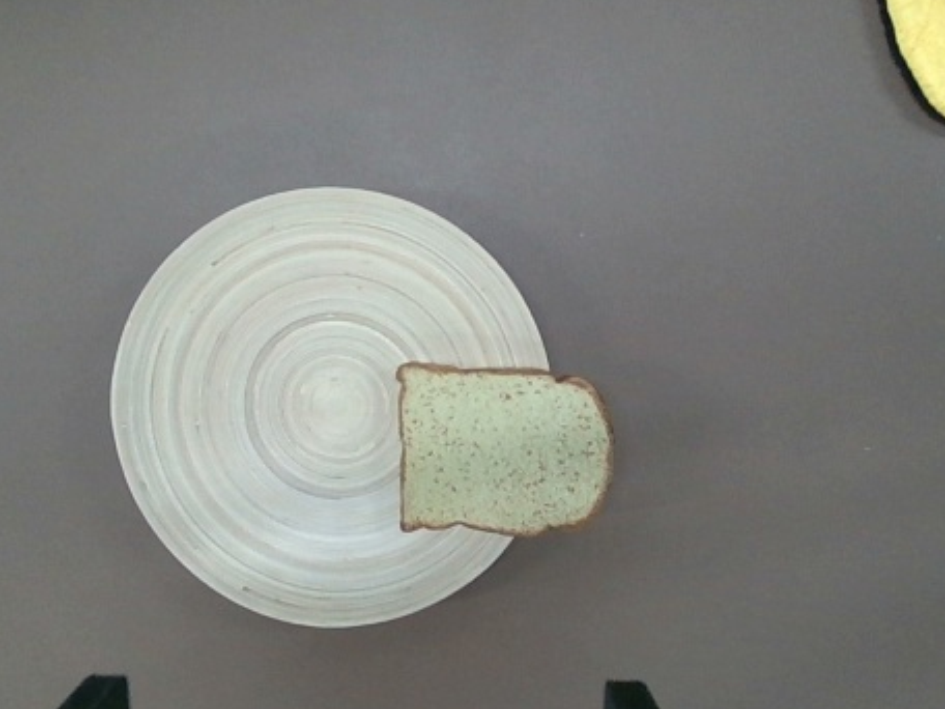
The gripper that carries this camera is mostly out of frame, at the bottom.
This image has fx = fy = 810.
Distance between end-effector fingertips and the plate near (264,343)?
42.2 cm

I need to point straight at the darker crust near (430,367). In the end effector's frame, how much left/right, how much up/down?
right by 1.6 cm; up by 4.5 cm

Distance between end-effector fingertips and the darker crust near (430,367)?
39.1 cm

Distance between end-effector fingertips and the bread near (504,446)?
36.9 cm

